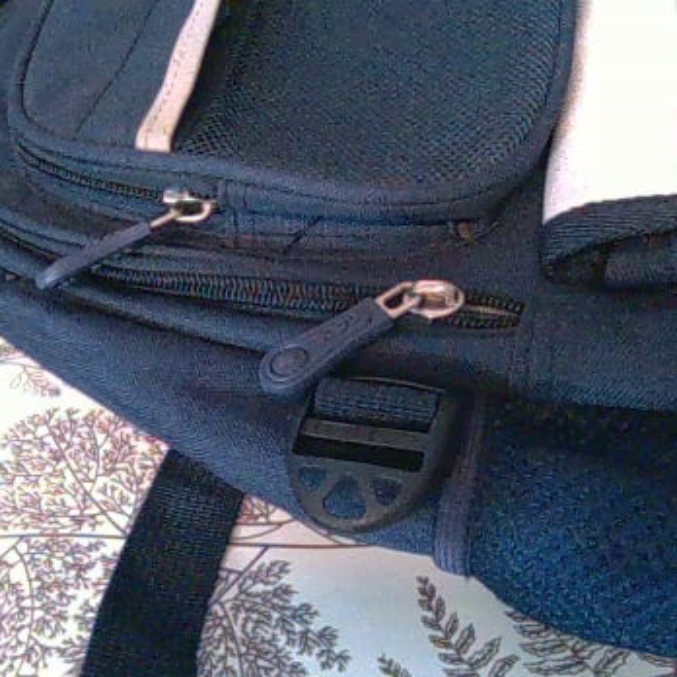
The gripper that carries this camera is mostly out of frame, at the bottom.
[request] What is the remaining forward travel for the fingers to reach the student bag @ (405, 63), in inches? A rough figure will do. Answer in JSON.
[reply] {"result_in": 6}
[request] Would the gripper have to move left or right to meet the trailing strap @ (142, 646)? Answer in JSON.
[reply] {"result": "left"}
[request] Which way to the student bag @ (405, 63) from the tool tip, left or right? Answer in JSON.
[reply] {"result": "right"}
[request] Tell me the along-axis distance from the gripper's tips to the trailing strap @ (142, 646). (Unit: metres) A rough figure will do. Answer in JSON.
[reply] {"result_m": 0.05}
